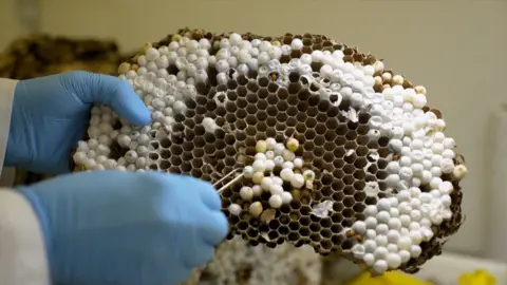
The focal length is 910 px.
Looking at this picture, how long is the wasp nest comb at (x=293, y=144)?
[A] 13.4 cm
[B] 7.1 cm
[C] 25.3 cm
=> [C]
